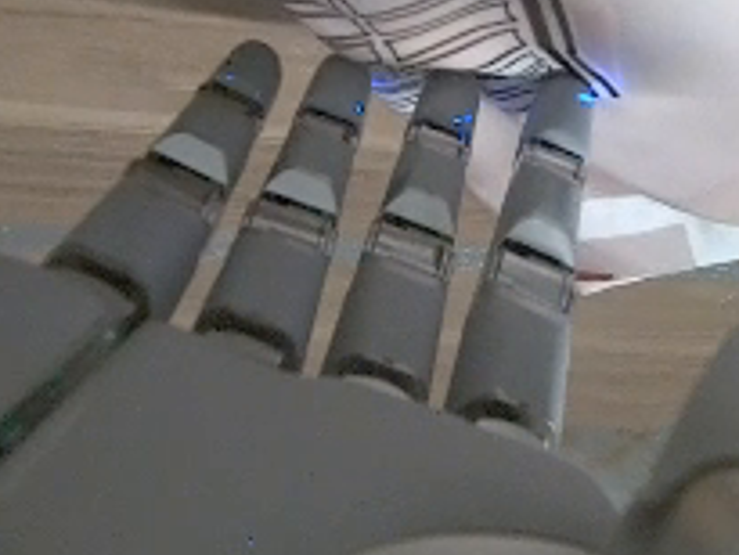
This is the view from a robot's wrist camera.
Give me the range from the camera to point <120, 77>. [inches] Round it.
Point <120, 77> sits about 9 in away.
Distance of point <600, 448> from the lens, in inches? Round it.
It's about 23 in away.
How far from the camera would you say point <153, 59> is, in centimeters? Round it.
Point <153, 59> sits about 22 cm away.
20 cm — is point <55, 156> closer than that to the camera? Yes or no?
No.
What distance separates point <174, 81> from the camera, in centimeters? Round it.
It's about 23 cm away.
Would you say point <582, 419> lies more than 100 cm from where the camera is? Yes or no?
No.
